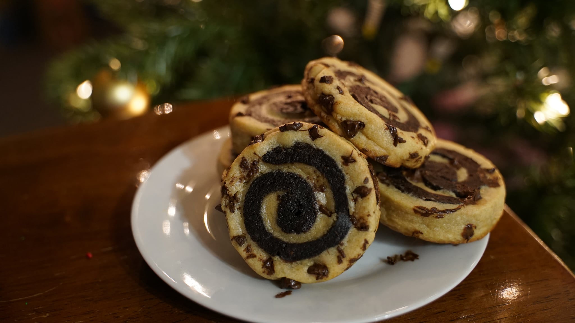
> Please estimate how far the chocolate swirl cookie at [301, 204] lies from pixel [22, 157]. (in m) Reply in plain English.
Approximately 0.199 meters.
> Let me know the depth of the chocolate swirl cookie at [301, 204]. (in m) Reply in plain English.
Looks like 0.249 meters.
> Which is further into the scene, pixel [243, 193] or pixel [530, 78]? Reply in plain English.
That would be pixel [530, 78].
> Along the viewing direction, how far away is pixel [4, 146] in m? Reply in plain English.
Looks like 0.359 meters.
